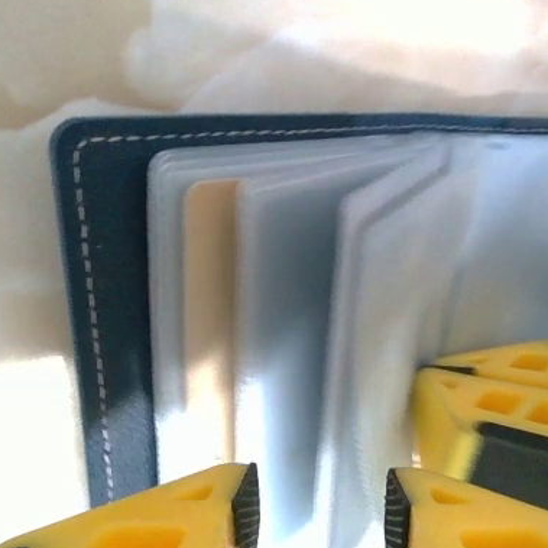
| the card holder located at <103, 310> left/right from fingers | 4.1 centimeters to the left |
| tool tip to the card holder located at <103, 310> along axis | 2.4 centimeters |
